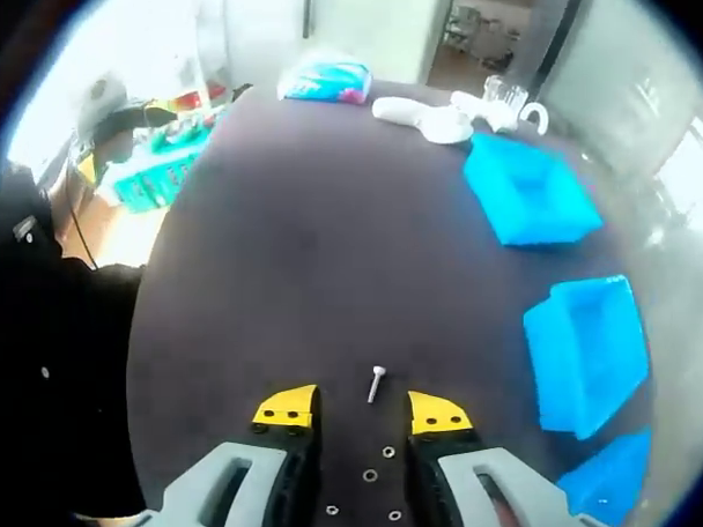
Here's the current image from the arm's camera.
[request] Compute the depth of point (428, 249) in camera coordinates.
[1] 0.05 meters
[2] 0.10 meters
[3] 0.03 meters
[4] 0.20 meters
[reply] 4
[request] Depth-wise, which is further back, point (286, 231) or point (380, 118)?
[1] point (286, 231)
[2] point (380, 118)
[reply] 2
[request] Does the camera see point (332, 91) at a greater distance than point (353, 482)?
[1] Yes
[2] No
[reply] 1
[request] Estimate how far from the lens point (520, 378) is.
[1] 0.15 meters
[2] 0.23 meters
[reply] 1
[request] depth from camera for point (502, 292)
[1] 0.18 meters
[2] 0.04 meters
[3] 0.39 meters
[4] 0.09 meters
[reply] 1
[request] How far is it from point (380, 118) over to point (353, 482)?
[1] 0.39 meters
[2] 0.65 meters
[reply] 1
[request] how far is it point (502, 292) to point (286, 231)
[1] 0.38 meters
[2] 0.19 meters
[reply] 2
